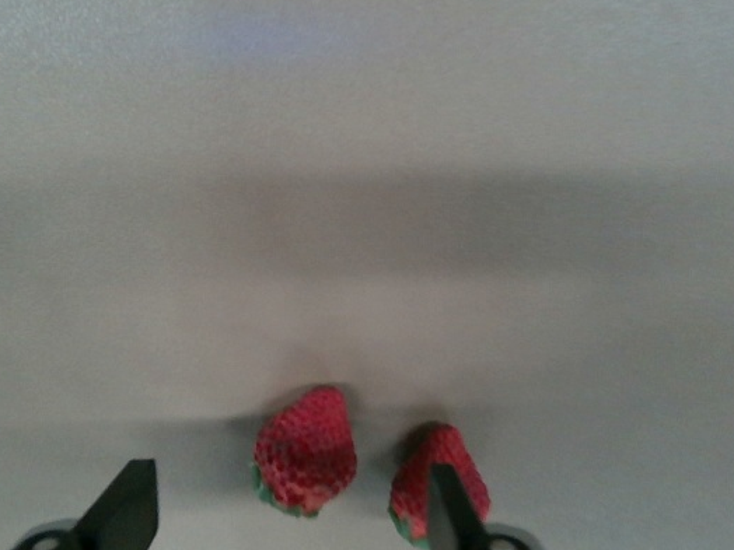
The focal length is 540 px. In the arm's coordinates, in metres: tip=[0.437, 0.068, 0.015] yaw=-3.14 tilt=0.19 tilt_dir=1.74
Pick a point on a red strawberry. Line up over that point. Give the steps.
Red strawberry: at (306, 459)
Spot straight below the gripper: (297, 477)
Gap right in the picture ≈ 0.003 m
Gap up in the picture ≈ 0.004 m
Picture right, in the arm's axes = (cos(yaw), sin(yaw)) = (cos(-3.14), sin(-3.14)) = (-1.000, -0.002)
Picture up, in the arm's axes = (-sin(yaw), cos(yaw)) = (0.002, -1.000)
Move = gap right × picture right + gap up × picture up = 0.003 × (-1.000, -0.002) + 0.004 × (0.002, -1.000) = (-0.003, -0.004) m
Target = tip + move = (0.437, 0.068) + (-0.003, -0.004) = (0.434, 0.064) m
Length of the move = √((-0.003)² + (-0.004)²) = 0.005 m
Lined up before the move (within 0.02 m)? 0.005 < 0.02, so yes
